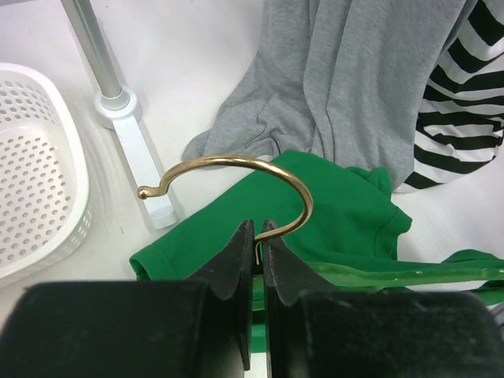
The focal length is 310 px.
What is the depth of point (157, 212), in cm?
35.3
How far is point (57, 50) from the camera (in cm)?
45.8
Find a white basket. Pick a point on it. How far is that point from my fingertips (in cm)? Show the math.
Where the fingertips would meet: pixel (257, 229), depth ~ 14.9 cm
White basket: pixel (44, 180), depth ~ 36.9 cm
Forward = object depth - fingertip depth = 36.9 - 14.9 = 22.0 cm
Right of the fingertips ~ -25.8 cm
Down from the fingertips ~ -3.0 cm
Straight-line distance = sqrt(forward**2 + right**2 + down**2) = sqrt(22.0**2 + (-25.8)**2 + (-3.0)**2) = 34.0 cm
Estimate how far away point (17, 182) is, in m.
0.36
